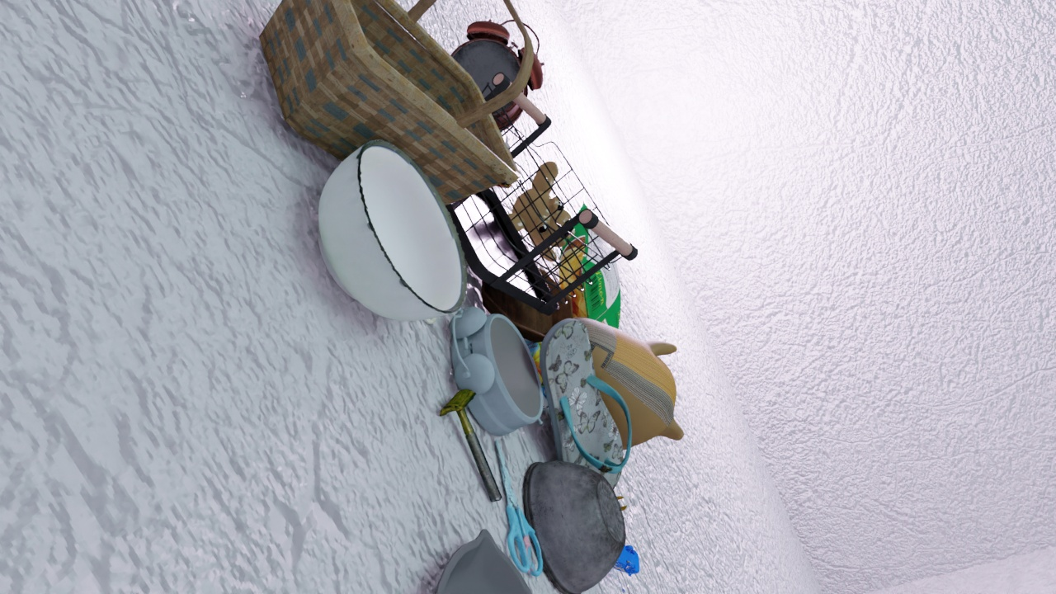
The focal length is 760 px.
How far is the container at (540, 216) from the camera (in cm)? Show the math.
Edges: (520, 94), (631, 259)
Real size ~ 22.4 cm
Apparent size = sqrt((631 - 520)**2 + (259 - 94)**2) = 199 px
Depth = focal length * real size / apparent size = 760 * 22.4 / 199 = 85.5 cm
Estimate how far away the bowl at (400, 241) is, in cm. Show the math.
Edges: (391, 144), (392, 319)
Real size ~ 14.5 cm
Apparent size = sqrt((392 - 391)**2 + (319 - 144)**2) = 175 px
Depth = focal length * real size / apparent size = 760 * 14.5 / 175 = 63.0 cm
